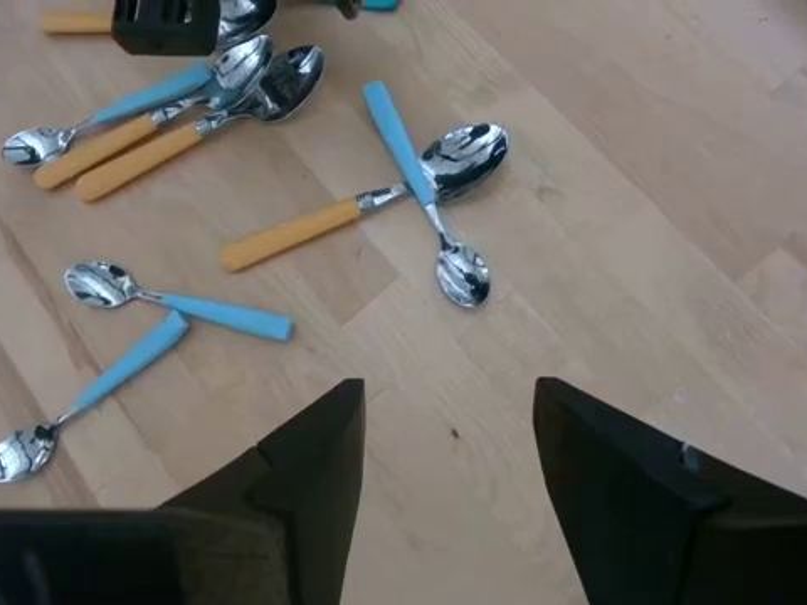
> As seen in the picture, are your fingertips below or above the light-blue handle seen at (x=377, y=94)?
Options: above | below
below
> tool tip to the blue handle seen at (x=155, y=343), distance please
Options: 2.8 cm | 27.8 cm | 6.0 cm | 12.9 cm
27.8 cm
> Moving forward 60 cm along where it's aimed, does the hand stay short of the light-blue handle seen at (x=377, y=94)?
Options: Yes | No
No
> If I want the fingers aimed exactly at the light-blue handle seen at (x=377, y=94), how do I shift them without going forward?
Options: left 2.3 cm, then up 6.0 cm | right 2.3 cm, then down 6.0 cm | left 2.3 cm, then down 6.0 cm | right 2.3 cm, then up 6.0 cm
left 2.3 cm, then up 6.0 cm
